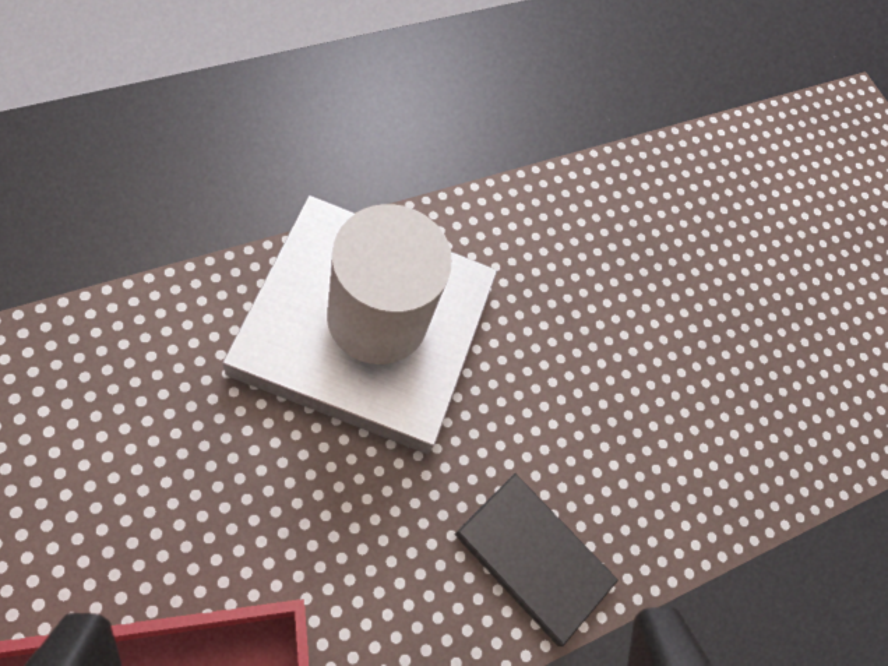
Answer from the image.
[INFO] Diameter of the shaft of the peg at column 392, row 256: 0.043 meters
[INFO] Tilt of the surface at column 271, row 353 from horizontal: 0°
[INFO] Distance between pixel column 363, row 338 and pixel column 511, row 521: 0.094 meters
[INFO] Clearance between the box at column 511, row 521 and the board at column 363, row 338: 0.030 meters
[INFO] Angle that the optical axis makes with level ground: 65°
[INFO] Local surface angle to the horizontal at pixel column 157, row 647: 0°
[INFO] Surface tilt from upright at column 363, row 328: 0°
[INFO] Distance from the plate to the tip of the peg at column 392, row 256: 0.053 meters
